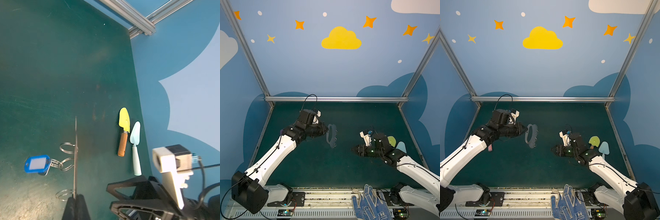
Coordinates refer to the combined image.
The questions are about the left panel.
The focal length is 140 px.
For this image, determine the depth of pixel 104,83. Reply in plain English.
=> Approximately 53.5 cm.
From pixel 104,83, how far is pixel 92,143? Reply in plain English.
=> roughly 21.0 cm
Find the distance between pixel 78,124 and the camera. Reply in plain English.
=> Maybe 40.2 cm.
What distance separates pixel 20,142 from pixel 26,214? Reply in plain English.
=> Close to 13.8 cm.
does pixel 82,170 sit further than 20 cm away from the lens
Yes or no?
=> yes
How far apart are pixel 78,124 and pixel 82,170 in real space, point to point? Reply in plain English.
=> Straight line: 12.2 cm.
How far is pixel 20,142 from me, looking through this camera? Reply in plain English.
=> Its depth is about 26.5 cm.
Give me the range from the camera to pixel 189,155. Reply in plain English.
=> Its depth is about 23.9 cm.
